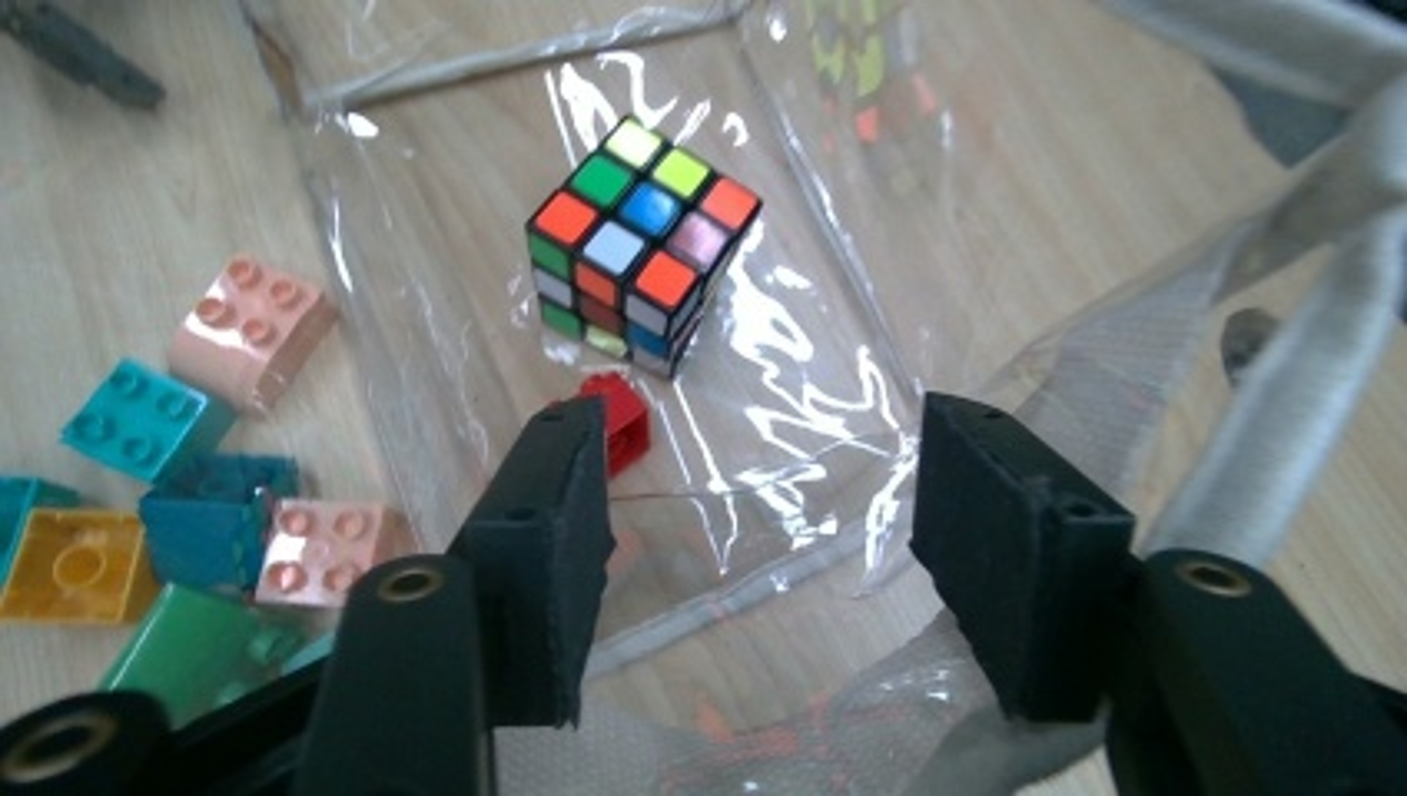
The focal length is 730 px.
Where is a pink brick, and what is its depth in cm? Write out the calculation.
Position in the image: (333, 538)
Opposite edges: (334, 606), (341, 504)
Apparent size = √((341 - 334)² + (606 - 504)²) = 102 px
Real size ≈ 3.0 cm
Depth = focal length · real size / apparent size = 730 · 3.0 / 102 = 21.5 cm
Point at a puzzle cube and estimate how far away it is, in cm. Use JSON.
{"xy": [638, 230], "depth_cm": 22.7}
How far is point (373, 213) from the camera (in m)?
0.276
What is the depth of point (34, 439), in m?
0.233
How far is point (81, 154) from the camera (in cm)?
26.6
